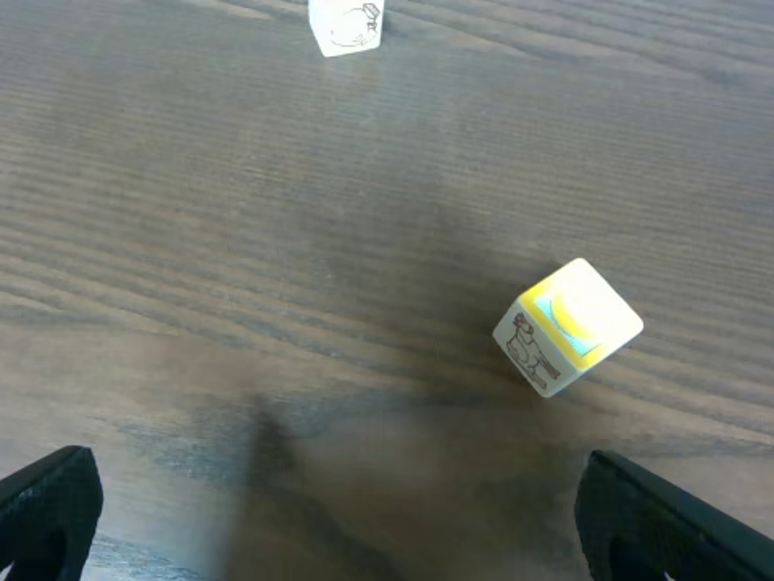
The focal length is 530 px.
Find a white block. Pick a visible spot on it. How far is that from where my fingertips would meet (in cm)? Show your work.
Where the fingertips would meet: pixel (328, 476), depth ≈ 9.5 cm
White block: pixel (568, 323), depth ≈ 16.2 cm
Ahead = object depth − fingertip depth = 16.2 − 9.5 = 6.7 cm
Right of the fingertips ≈ 7.4 cm
Down from the fingertips ≈ -2.4 cm
Distance = √(ahead² + right² + down²) = √(6.7² + 7.4² + (-2.4)²) = 10.3 cm
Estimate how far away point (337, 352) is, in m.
0.19
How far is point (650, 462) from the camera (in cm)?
17.5
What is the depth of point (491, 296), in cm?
20.3
